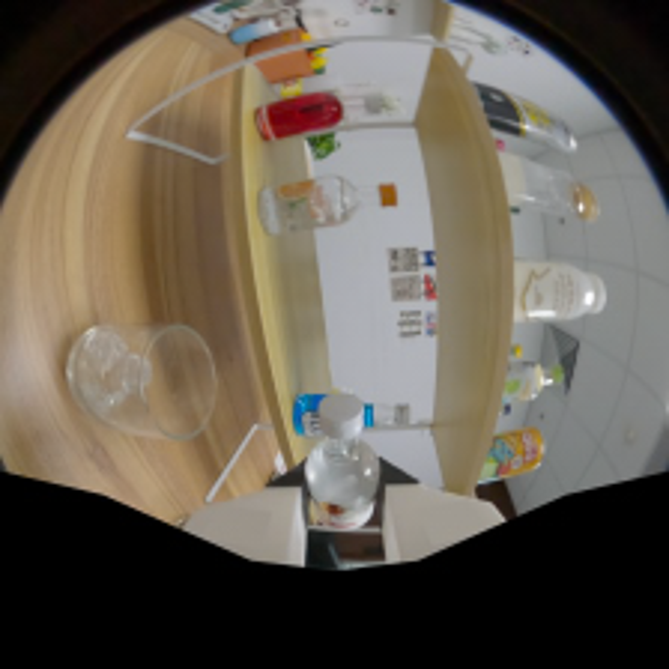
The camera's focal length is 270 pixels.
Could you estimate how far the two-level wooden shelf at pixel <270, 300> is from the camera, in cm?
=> Approximately 18.5 cm
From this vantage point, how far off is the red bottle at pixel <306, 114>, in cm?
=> Approximately 14.1 cm
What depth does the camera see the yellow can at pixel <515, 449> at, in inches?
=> Approximately 8.0 in
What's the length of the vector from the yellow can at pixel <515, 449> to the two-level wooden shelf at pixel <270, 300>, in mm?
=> Approximately 276 mm
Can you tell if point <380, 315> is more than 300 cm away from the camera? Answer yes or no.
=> No
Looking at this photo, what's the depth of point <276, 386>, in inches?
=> Approximately 7.3 in
